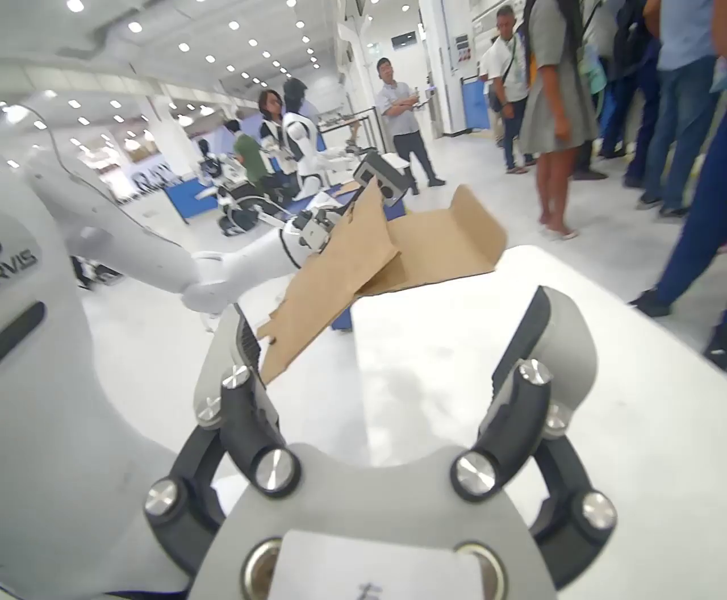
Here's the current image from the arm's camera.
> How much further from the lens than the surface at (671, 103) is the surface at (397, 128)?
around 6.0 feet
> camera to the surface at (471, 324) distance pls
around 2.1 feet
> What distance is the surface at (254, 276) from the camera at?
around 1.7 feet
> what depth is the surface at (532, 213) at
around 7.8 feet
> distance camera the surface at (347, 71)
around 18.8 feet
